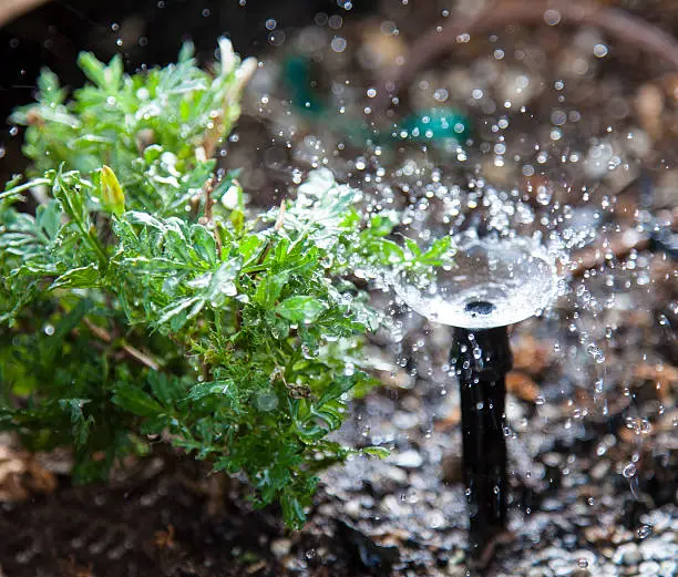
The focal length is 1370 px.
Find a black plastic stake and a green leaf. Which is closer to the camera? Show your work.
Black plastic stake: at (484, 425), depth ≈ 58.9 cm
Green leaf: at (300, 309), depth ≈ 50.3 cm
Comparison: 50.3 < 58.9
Answer: green leaf
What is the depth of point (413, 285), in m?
0.622
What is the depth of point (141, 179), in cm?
58.3
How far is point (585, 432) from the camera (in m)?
0.681
